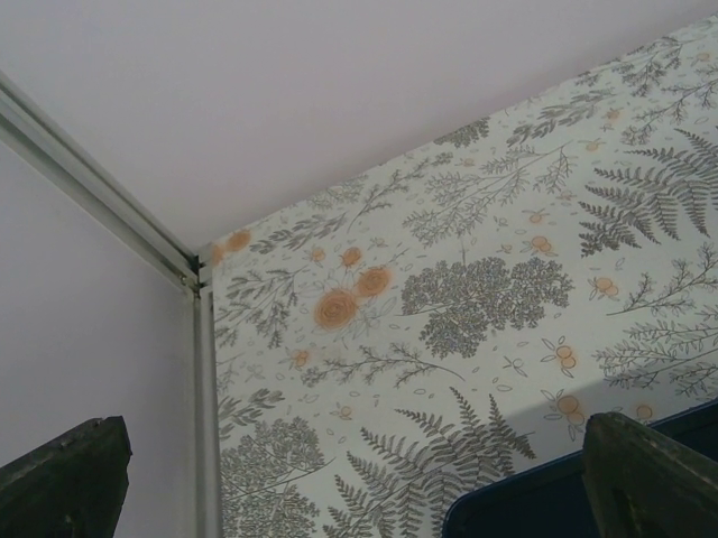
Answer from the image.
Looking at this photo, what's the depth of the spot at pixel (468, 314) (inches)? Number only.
14.9

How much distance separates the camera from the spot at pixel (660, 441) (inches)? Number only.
3.0

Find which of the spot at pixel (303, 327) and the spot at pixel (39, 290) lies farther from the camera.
spot at pixel (303, 327)

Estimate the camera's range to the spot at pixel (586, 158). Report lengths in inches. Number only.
16.6

